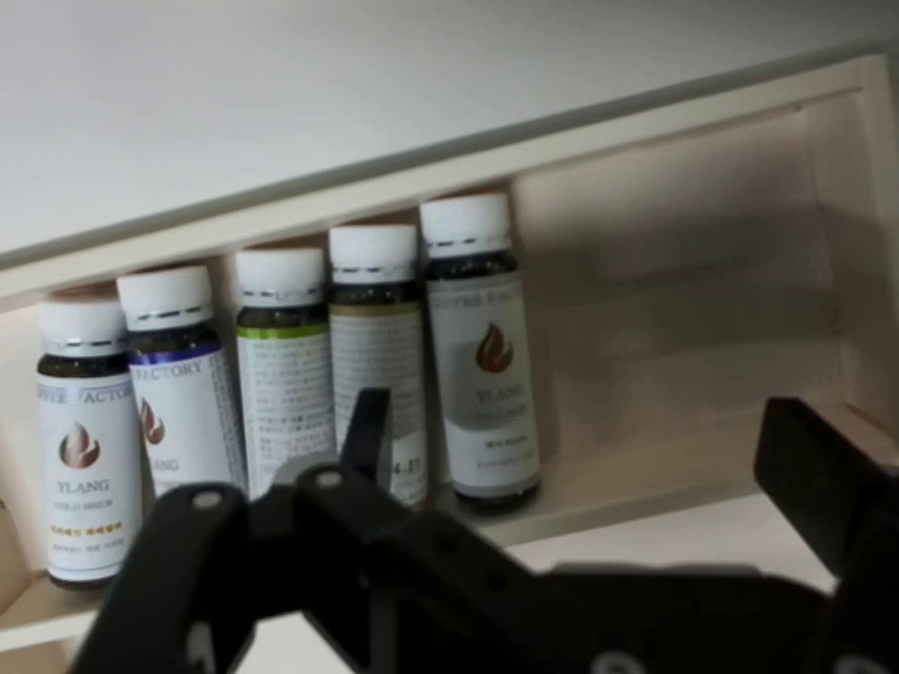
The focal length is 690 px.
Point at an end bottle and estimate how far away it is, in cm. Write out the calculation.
Location: (489, 374)
Edge pixels: (463, 197), (499, 503)
Size in pixels = √((499 − 463)² + (503 − 197)²) = 308 px
Real size ≈ 7.9 cm
Distance from the camera = focal length × real size / size in pixels = 690 × 7.9 / 308 = 17.7 cm
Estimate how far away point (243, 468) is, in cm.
19.5
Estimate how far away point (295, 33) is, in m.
0.18
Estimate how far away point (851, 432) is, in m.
0.18
